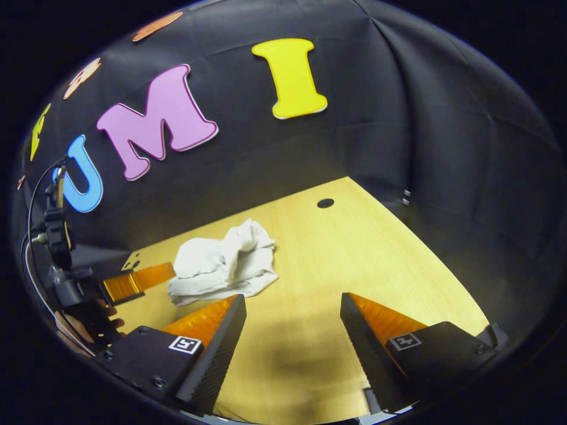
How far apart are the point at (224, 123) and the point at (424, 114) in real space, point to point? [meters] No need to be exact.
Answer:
About 0.60 m apart.
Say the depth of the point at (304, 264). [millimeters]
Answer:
About 401 mm from the camera.
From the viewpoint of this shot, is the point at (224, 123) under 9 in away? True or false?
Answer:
false
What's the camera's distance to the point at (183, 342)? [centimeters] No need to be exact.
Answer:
Its depth is about 6 cm.
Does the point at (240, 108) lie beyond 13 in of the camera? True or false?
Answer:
true
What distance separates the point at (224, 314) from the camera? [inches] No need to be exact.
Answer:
That's 4 in.
